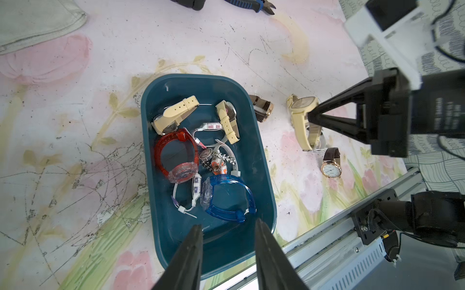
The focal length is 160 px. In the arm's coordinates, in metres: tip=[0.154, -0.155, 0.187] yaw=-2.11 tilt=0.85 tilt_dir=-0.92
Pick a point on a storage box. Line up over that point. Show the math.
Storage box: at (262, 160)
Spot straight below the gripper: (187, 211)
Error right in the picture ≈ 0.104 m
Error up in the picture ≈ 0.068 m
Picture right, in the arm's axes = (cos(yaw), sin(yaw)) = (cos(-2.11), sin(-2.11)) = (-0.513, -0.858)
Picture up, in the arm's axes = (-sin(yaw), cos(yaw)) = (0.858, -0.513)
Move = error right × picture right + error up × picture up = 0.104 × (-0.513, -0.858) + 0.068 × (0.858, -0.513) = (0.005, -0.124) m
New position = tip + move = (0.154, -0.155) + (0.005, -0.124) = (0.159, -0.279) m
Distance to move = √(0.005² + (-0.124)²) = 0.124 m
Lined up already (within 0.02 m)? 0.124 ≥ 0.02, so no
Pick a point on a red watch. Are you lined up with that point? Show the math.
Red watch: at (182, 173)
Spot straight below the gripper: (187, 211)
Error right in the picture ≈ -0.014 m
Error up in the picture ≈ 0.046 m
Picture right, in the arm's axes = (cos(yaw), sin(yaw)) = (cos(-2.11), sin(-2.11)) = (-0.513, -0.858)
Picture up, in the arm's axes = (-sin(yaw), cos(yaw)) = (0.858, -0.513)
Move = error right × picture right + error up × picture up = -0.014 × (-0.513, -0.858) + 0.046 × (0.858, -0.513) = (0.047, -0.012) m
New position = tip + move = (0.154, -0.155) + (0.047, -0.012) = (0.201, -0.167) m
Distance to move = √(0.047² + (-0.012)²) = 0.049 m
Lined up (within 0.02 m)? 0.049 ≥ 0.02, so no
